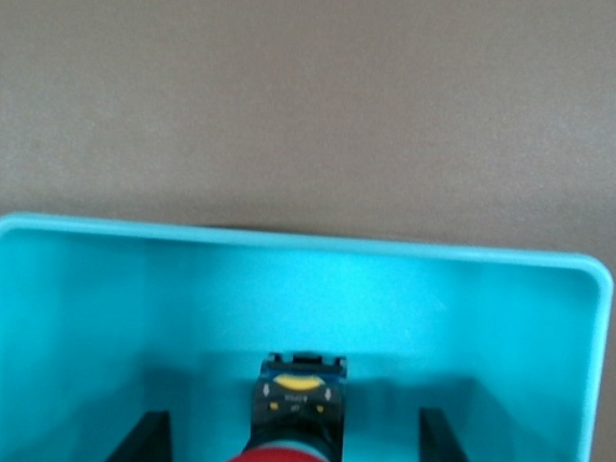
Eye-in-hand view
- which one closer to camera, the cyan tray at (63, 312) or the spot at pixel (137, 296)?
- The cyan tray at (63, 312), by the look of it.
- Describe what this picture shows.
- A wrist camera looks down at a bright plastic bin on a plain surface, with a small dark object that has yellow and red parts inside the bin and two black gripper fingers at the bottom edge.
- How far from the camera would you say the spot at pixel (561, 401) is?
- The camera is 11.8 centimeters from the spot at pixel (561, 401).
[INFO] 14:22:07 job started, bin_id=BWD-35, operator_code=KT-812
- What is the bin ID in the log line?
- BWD-35
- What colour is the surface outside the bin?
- Greyish brown
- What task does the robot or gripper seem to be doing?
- It seems to be picking up or putting down a small object in a bin.
